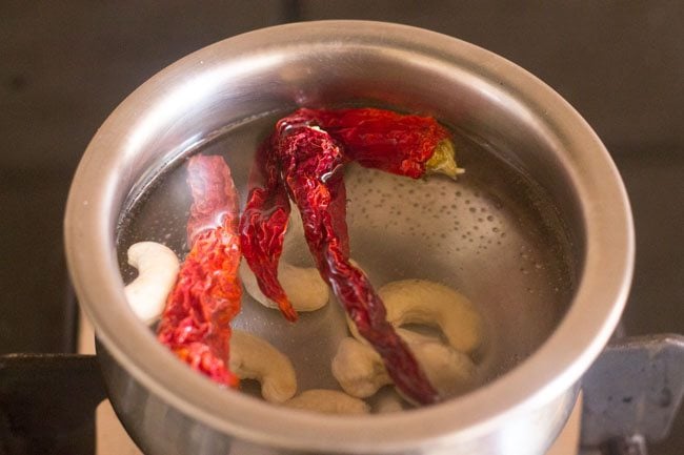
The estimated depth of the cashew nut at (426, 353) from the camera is 31.4 cm.
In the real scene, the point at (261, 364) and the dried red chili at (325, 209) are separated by 4.5 cm, point to point.
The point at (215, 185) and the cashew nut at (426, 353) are 6.9 cm apart.
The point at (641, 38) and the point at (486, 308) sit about 15.4 cm from each other.
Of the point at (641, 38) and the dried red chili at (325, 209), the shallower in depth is the dried red chili at (325, 209).
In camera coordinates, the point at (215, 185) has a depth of 34.3 cm.
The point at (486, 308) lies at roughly 33.1 cm from the camera.
